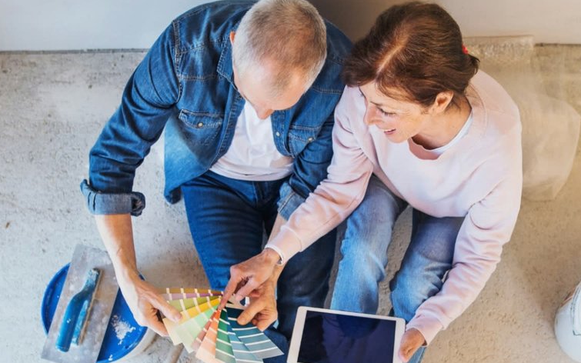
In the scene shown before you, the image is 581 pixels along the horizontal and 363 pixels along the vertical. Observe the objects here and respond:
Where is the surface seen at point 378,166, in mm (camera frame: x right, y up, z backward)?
(191, 32, -1347)

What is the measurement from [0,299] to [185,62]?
88 cm

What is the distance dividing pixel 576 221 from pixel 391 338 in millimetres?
697

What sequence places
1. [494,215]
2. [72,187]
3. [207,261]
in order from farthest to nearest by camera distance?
[72,187] > [207,261] > [494,215]

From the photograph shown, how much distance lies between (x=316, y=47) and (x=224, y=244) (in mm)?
542

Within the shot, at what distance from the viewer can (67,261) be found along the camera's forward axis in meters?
1.71

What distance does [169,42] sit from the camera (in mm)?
1255

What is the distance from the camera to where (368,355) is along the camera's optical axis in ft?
4.03

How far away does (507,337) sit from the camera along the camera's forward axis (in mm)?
1537

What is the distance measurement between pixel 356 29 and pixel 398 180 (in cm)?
53

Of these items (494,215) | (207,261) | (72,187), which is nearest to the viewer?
(494,215)

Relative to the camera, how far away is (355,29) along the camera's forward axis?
1.67 meters

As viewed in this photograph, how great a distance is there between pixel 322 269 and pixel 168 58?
0.57m

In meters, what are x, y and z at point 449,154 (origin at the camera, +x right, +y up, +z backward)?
(0.30, 0.05, -1.18)

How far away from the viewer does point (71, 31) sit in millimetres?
1780

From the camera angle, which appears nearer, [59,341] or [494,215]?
[494,215]

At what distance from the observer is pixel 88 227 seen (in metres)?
1.74

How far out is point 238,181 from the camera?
149 cm

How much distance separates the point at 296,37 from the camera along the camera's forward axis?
1063 millimetres

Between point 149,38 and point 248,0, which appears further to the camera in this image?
point 149,38

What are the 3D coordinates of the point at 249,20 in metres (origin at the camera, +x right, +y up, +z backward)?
(-0.07, 0.27, -1.08)

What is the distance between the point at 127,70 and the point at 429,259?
104cm
